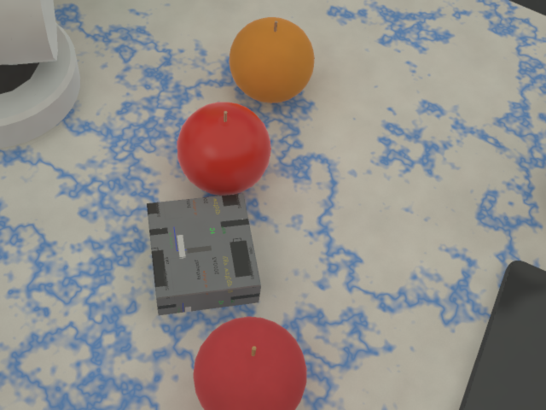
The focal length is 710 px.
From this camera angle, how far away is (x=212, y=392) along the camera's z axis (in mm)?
446

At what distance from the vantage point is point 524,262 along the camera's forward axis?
22.52 inches

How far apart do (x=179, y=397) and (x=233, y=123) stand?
206 millimetres

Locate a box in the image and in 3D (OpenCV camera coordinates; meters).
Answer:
(202,254), at (-0.052, 0.036, 0.529)

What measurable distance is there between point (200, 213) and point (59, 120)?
6.54 inches

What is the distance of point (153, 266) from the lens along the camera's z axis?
52.0 centimetres

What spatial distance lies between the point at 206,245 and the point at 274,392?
13.4cm

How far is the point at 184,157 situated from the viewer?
1.819 feet

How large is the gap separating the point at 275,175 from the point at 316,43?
16.6cm

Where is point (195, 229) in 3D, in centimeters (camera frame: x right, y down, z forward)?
(-5.8, 1.8, 54.0)

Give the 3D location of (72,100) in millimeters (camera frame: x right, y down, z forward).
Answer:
(-175, -91, 623)

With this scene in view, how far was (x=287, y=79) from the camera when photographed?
1.995 ft

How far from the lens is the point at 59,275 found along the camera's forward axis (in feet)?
1.777

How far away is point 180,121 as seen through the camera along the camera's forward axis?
633 millimetres

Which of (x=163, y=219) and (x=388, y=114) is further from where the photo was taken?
(x=388, y=114)

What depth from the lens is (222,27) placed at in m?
0.703
